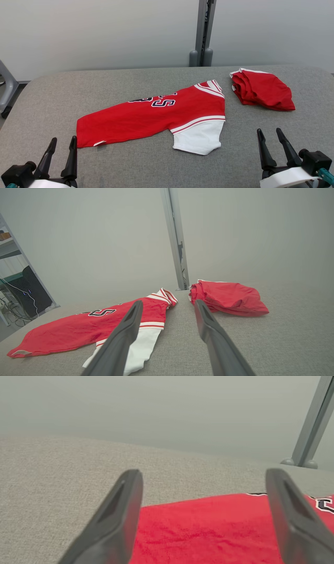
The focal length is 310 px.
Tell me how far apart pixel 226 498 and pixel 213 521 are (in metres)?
0.038

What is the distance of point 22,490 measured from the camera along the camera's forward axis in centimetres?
37.4

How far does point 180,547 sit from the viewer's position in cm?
28.9

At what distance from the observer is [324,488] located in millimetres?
446

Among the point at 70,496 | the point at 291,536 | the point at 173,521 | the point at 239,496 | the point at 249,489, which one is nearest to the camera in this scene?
the point at 291,536

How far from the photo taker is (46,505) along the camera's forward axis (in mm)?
351

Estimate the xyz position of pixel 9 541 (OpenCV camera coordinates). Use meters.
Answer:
(-0.139, 0.063, 0.307)

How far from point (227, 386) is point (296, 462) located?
29.5 cm

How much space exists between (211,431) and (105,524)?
28.04 inches

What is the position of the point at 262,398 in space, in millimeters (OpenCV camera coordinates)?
(230, -169, 729)

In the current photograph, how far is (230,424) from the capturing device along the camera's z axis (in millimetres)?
767

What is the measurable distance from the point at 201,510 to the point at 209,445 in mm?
505

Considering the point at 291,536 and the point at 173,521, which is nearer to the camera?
the point at 291,536

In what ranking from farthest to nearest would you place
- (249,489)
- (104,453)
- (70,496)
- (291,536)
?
(104,453) → (249,489) → (70,496) → (291,536)

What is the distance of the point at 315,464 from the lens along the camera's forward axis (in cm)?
82.7

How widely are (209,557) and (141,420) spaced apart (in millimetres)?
531

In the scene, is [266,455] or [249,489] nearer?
[249,489]

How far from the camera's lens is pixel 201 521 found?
0.299 m

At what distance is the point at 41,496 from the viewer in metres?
0.367

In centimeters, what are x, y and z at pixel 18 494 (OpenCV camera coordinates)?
(-15.9, 2.6, 36.7)

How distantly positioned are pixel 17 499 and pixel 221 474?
0.825ft

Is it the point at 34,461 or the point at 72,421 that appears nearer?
the point at 34,461

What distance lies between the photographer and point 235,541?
0.293 m
